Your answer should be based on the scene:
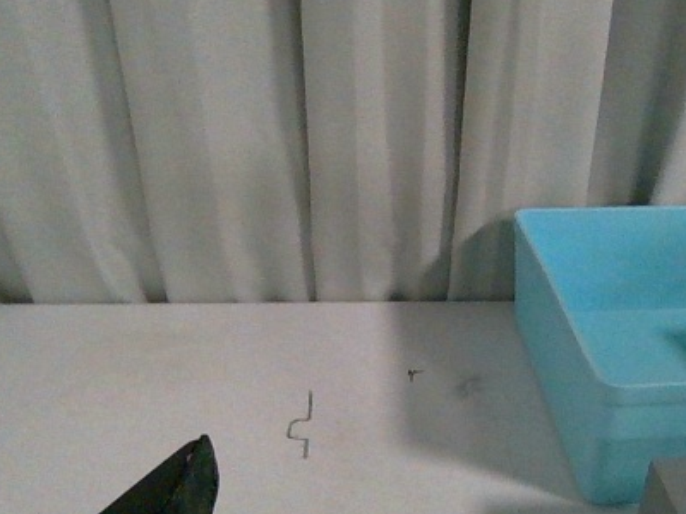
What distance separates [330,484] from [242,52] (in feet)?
1.030

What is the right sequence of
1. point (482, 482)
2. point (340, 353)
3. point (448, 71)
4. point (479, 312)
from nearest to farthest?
1. point (482, 482)
2. point (448, 71)
3. point (340, 353)
4. point (479, 312)

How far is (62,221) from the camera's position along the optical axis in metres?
0.600

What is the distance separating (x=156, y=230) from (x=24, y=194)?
10.5 cm

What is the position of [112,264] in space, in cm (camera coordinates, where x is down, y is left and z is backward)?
(0.8, 20.0, -62.3)

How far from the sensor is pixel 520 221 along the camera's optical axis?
1.754ft

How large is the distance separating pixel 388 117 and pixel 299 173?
8.9cm

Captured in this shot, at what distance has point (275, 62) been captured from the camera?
52.6 centimetres

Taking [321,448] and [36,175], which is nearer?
[321,448]

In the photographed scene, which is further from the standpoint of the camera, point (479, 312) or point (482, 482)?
point (479, 312)

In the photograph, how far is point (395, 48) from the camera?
1.668 ft

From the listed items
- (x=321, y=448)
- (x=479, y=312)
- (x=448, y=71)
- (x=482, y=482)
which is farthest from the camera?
(x=479, y=312)

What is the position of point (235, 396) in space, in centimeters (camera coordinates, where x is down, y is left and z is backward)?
(10.6, 8.0, -52.2)

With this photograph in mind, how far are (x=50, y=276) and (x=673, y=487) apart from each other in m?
0.536

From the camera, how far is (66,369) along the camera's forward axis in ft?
1.857

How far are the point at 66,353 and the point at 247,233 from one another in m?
0.178

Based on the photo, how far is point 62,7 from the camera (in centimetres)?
51.8

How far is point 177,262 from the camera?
2.025 ft

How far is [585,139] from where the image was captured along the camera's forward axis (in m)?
0.527

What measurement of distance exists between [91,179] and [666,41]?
0.465 meters

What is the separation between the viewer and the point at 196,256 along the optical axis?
0.612 meters

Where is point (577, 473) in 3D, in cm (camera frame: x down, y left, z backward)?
(13.7, -14.8, -41.1)

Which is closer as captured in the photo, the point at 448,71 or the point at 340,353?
the point at 448,71
